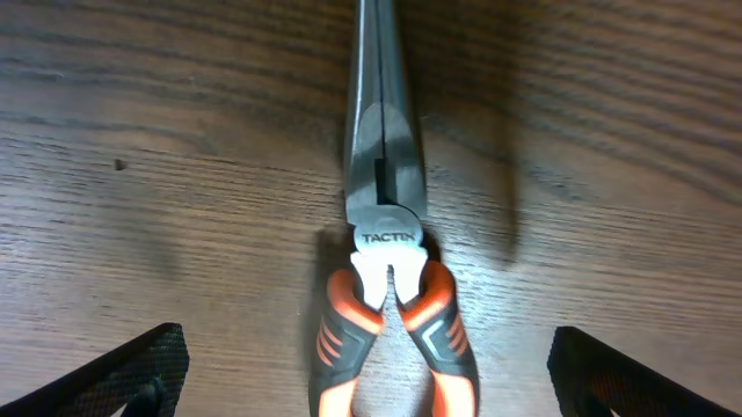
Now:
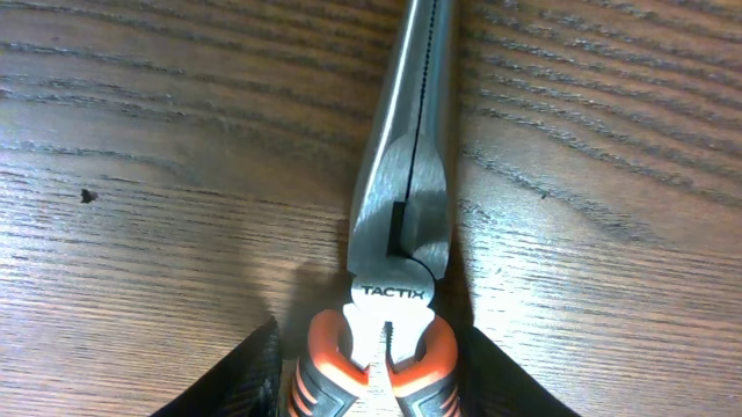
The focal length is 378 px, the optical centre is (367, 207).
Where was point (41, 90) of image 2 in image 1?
[86, 75]
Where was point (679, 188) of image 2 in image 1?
[608, 154]
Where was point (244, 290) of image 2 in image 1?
[250, 248]
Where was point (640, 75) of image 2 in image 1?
[568, 60]
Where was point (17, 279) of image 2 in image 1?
[54, 242]
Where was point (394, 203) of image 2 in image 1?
[375, 160]
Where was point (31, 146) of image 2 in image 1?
[75, 122]
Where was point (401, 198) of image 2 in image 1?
[380, 155]
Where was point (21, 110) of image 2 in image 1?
[69, 92]
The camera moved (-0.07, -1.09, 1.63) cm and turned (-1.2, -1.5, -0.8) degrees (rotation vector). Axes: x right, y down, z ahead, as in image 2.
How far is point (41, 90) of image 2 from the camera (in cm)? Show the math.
In image 1: (86, 75)
Lens distortion: small
Corrected for the turn = (86, 75) rotated by (1.2, 1.5, 0.8) degrees = (101, 65)
Shift in x = 101 - 41 = 60 px
Pixels from centre = 101 - 367 = -266 px
Depth = (focal length · move right - pixels from centre · move ahead) / shift = (378 · (-0.07) - (-266) · 1.63) / 60 = (-26.46 - (-433.58)) / 60 = 407.12 / 60 = 6.8 cm
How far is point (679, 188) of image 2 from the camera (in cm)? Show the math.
In image 1: (608, 154)
Lens distortion: small
Corrected for the turn = (608, 154) rotated by (1.2, 1.5, 0.8) degrees = (624, 148)
Shift in x = 624 - 679 = -55 px
Pixels from centre = 624 - 367 = 257 px
Depth = (focal length · move right - pixels from centre · move ahead) / shift = (378 · (-0.07) - 257 · 1.63) / (-55) = (-26.46 - 418.91) / (-55) = -445.37 / (-55) = 8.1 cm
